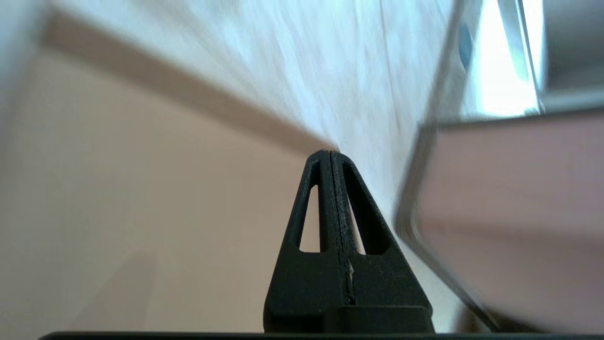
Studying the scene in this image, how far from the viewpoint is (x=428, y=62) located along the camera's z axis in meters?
0.656

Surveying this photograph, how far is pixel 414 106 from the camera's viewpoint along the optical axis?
24.43 inches

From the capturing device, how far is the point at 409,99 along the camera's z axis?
1.995 ft

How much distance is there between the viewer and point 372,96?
50.7 cm

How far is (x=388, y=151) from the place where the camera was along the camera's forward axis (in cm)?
54.9

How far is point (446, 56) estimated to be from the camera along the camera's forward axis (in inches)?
27.70

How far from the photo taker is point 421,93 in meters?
0.638
